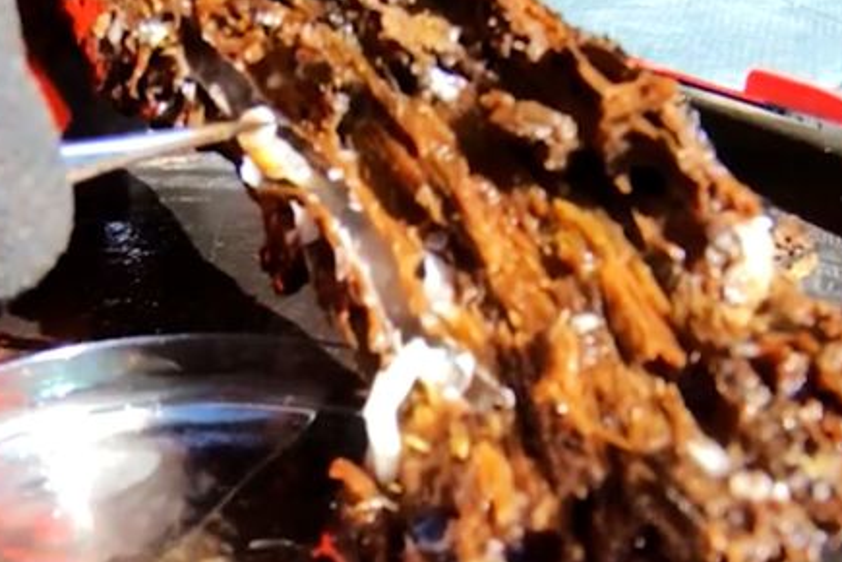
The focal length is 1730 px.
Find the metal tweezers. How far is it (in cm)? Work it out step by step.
Position in the image: (151, 144)
Opposite edges: (60, 163), (273, 119)
Span in pixels = √((273 - 60)² + (163 - 119)²) = 217 px
Actual span ≈ 2.7 cm
Distance = focal length × actual span / span in pixels = 1730 × 2.7 / 217 = 21.5 cm
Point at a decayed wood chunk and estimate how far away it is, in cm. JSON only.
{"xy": [510, 326], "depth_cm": 19.1}
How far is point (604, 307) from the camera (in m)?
0.19
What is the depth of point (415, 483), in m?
0.18
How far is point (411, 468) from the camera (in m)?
0.18
